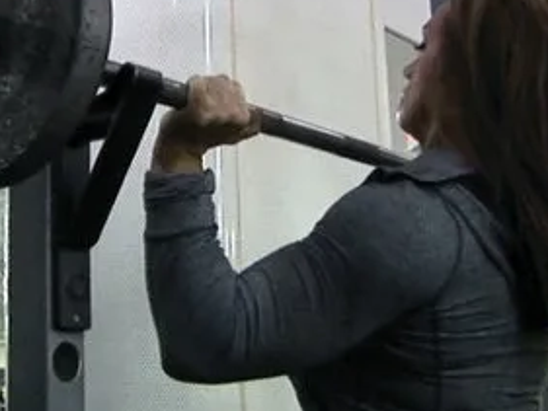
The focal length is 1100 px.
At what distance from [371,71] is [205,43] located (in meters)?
0.59

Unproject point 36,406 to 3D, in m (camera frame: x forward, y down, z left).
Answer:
(0.92, 0.17, 0.20)

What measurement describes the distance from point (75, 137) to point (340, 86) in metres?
1.70

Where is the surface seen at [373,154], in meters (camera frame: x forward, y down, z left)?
(1.44, -0.07, -0.13)

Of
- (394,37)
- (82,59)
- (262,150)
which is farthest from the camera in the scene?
(394,37)

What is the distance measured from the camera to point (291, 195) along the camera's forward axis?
7.82 feet

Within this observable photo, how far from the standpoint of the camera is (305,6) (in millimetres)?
2514

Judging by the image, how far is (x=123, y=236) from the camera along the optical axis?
2.19m

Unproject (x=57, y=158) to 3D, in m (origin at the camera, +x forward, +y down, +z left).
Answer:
(0.95, -0.04, 0.19)

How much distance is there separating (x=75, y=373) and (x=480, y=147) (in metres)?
0.40

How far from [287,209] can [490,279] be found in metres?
1.47

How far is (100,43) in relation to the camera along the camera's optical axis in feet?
2.64

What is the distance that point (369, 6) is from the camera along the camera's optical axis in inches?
109

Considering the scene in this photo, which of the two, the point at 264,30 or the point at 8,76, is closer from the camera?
the point at 8,76

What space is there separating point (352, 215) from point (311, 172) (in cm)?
159

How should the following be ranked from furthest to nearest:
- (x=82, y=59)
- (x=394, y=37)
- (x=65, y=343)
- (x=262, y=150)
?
(x=394, y=37) > (x=262, y=150) > (x=65, y=343) > (x=82, y=59)

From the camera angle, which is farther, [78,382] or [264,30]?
[264,30]

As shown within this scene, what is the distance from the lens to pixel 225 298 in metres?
0.80

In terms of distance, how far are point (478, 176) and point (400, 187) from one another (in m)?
0.08

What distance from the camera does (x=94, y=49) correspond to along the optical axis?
0.80 meters

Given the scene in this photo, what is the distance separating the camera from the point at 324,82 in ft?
8.35

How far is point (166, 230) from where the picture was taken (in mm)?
831
